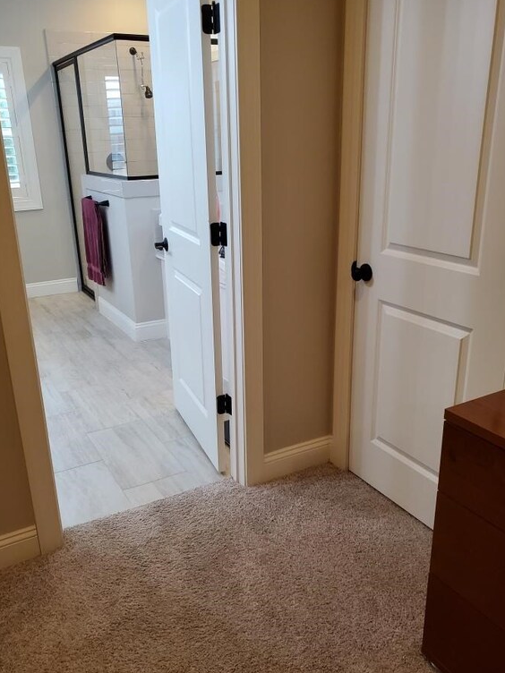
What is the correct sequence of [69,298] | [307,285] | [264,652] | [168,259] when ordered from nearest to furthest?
1. [264,652]
2. [307,285]
3. [168,259]
4. [69,298]

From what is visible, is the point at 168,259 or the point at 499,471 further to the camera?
the point at 168,259

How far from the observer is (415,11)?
173 cm

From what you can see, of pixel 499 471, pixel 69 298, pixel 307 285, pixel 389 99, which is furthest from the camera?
pixel 69 298

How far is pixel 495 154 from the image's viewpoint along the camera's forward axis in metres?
1.57

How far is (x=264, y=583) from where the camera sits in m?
1.82

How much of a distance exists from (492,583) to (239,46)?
1675 mm

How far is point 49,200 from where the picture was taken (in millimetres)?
5085

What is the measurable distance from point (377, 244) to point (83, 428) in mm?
1750

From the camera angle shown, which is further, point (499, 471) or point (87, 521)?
point (87, 521)

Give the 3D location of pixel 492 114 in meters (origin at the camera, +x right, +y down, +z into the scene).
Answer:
(0.64, -0.60, 1.56)

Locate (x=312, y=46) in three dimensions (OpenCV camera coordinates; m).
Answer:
(0.20, -0.98, 1.98)

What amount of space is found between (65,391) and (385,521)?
6.65ft

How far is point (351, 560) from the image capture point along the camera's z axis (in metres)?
1.91

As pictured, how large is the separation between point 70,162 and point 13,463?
3799mm

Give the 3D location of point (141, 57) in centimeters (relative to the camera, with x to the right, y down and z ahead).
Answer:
(-74, -185, 384)

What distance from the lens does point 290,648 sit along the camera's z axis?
5.18ft

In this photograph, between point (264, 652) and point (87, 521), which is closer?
point (264, 652)

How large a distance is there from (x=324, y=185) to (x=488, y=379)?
91cm

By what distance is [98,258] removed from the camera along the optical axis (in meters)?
4.43

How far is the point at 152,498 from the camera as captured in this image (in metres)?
2.31

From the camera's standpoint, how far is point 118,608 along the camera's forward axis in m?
1.73

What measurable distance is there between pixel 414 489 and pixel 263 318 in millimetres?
827
